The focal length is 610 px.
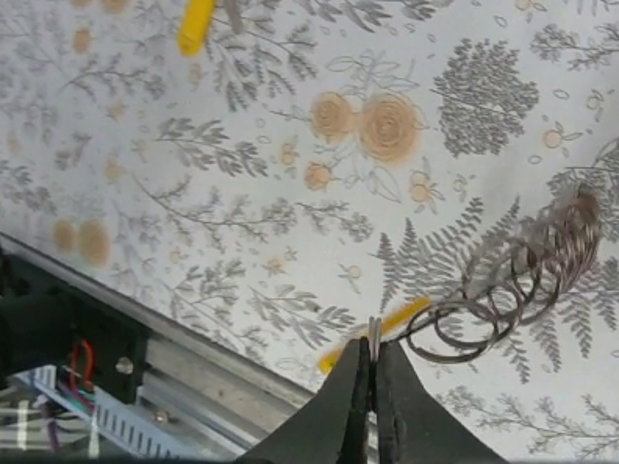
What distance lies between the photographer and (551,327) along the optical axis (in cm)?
31.3

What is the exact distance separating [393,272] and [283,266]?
0.083m

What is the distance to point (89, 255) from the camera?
53.7 centimetres

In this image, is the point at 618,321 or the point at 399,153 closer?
the point at 618,321

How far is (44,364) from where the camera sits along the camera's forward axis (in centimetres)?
52.5

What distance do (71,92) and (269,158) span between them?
215mm

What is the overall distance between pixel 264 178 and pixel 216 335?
4.90 inches

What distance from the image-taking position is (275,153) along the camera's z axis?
16.24 inches

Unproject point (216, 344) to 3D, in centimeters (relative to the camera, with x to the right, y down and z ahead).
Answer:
(-6.8, 8.4, 46.2)

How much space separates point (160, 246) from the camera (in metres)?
0.485

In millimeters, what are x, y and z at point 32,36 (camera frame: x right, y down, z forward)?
(-233, -164, 556)

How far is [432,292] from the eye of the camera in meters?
0.353

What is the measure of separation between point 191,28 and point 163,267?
0.578 feet

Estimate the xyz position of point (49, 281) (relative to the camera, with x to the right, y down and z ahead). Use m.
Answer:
(-0.226, 0.045, 0.559)

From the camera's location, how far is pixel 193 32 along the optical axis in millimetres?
446

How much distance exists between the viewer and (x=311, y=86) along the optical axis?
0.392 meters

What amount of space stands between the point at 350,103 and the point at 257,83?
7.5cm

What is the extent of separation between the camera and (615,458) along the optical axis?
297 millimetres

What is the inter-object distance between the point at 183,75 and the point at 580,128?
11.04 inches

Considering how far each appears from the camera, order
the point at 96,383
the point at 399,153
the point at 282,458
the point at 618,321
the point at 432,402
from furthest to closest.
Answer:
the point at 96,383
the point at 399,153
the point at 618,321
the point at 432,402
the point at 282,458

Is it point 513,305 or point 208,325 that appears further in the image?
point 208,325

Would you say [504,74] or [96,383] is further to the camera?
[96,383]

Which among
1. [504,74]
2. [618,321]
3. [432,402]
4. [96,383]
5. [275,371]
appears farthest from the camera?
[96,383]
